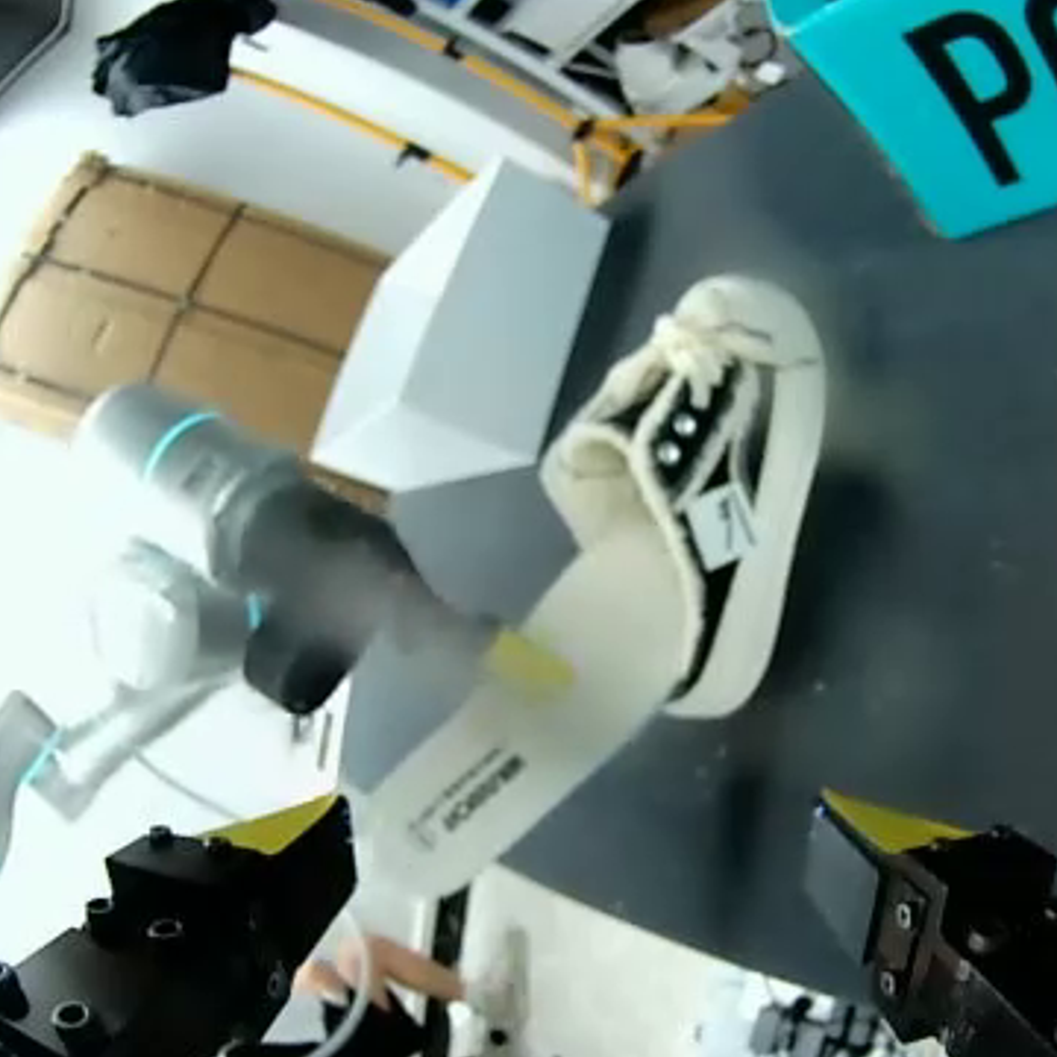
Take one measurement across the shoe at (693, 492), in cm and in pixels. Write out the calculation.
Real size ~ 13.6 cm
Endpoints: (545, 458), (800, 517)
Apparent size = sqrt((800 - 545)**2 + (517 - 458)**2) = 262 px
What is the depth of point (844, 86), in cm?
19.3
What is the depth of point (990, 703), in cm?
20.9
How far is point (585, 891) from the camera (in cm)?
36.3
